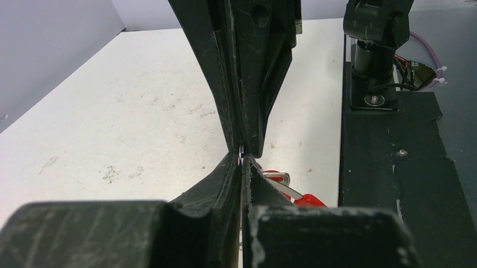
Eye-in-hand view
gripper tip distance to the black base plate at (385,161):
26.9 centimeters.
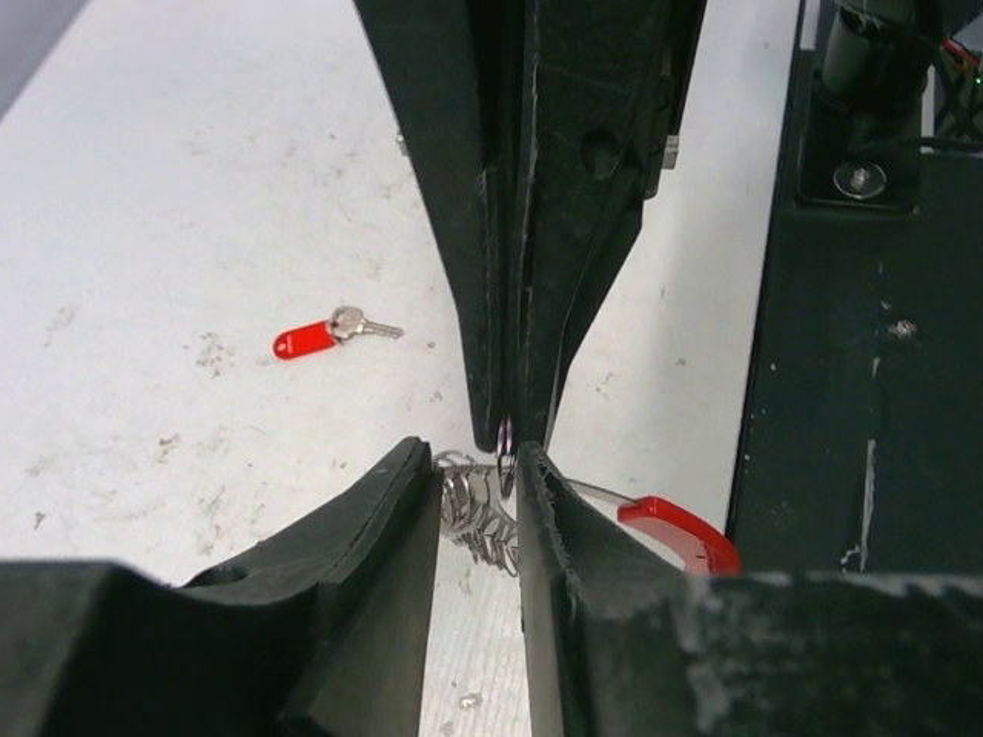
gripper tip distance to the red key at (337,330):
31.8 centimeters.
